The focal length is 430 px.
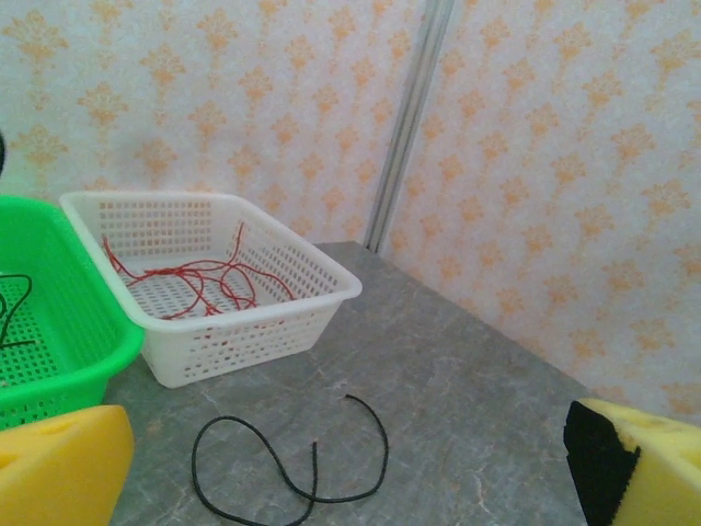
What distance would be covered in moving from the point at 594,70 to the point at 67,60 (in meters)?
0.728

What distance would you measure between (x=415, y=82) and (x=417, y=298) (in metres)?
0.433

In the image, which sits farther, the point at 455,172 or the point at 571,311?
the point at 455,172

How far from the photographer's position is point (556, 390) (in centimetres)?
60.7

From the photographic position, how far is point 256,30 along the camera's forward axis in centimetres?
63.8

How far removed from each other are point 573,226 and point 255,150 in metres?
0.537

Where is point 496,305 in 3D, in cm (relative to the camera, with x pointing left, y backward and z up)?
(-28.3, -80.4, -7.7)

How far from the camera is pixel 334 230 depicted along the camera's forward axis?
36.61 inches

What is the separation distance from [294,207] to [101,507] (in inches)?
30.31

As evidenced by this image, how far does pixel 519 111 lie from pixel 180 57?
0.550 metres

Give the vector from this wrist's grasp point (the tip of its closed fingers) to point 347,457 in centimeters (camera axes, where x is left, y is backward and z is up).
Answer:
(-0.1, -31.7, -15.0)

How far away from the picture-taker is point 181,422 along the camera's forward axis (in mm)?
400

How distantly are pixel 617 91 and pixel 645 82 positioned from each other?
0.035 m

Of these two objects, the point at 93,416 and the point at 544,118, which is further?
the point at 544,118

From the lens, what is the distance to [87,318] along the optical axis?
1.355 feet

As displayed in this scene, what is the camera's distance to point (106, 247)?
0.600 meters

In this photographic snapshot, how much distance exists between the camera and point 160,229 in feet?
2.138

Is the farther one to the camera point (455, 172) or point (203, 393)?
point (455, 172)

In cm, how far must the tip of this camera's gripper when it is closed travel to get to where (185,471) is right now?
32.4

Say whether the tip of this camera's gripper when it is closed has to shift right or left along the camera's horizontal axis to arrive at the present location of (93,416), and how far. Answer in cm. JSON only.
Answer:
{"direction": "left", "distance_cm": 5.1}

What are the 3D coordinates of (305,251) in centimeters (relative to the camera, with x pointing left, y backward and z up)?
(5.5, -58.9, 1.7)

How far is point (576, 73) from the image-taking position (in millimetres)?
669

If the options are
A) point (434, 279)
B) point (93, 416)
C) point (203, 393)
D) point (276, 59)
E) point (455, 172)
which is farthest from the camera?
point (434, 279)

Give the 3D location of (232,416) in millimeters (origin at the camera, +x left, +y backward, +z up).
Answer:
(109, -416, -148)

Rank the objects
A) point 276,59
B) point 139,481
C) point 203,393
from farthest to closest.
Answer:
point 276,59, point 203,393, point 139,481

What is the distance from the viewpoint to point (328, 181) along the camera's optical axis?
0.857 metres

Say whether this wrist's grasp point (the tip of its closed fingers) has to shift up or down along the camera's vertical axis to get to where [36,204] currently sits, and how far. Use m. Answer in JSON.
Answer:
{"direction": "up", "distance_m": 0.109}
